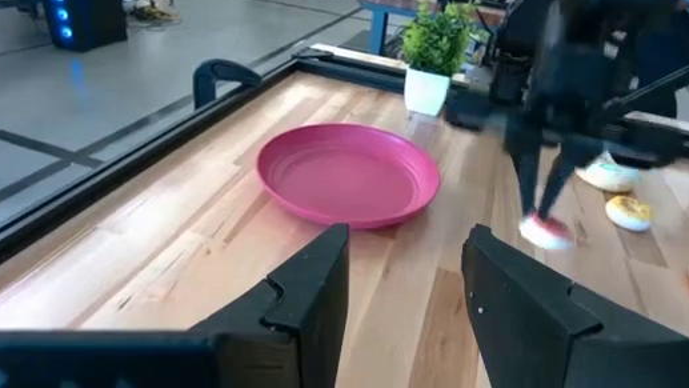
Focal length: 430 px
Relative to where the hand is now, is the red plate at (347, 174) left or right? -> left
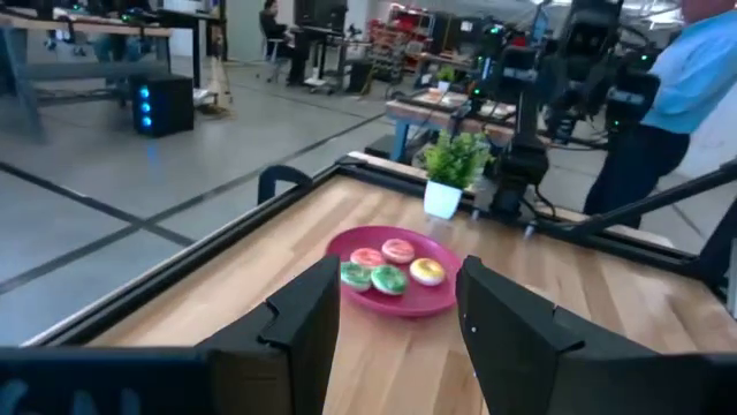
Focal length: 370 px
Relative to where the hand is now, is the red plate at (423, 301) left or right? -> right
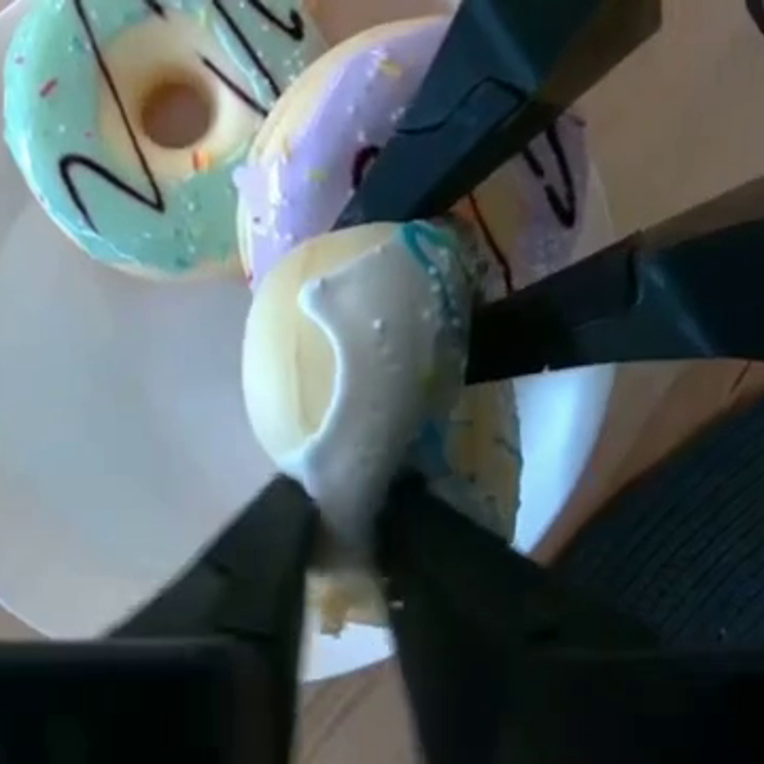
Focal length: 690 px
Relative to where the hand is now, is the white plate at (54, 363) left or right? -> left
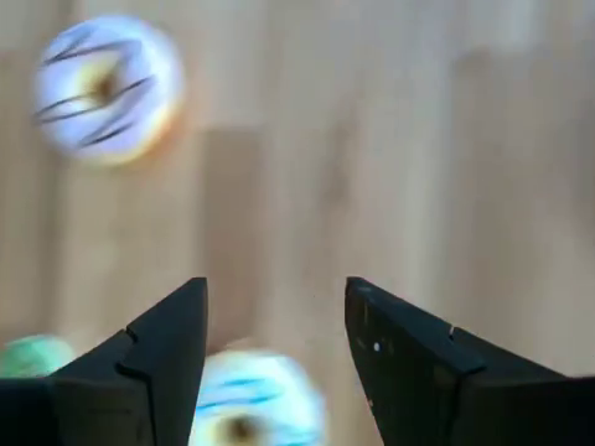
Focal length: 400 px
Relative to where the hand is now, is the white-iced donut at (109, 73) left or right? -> left
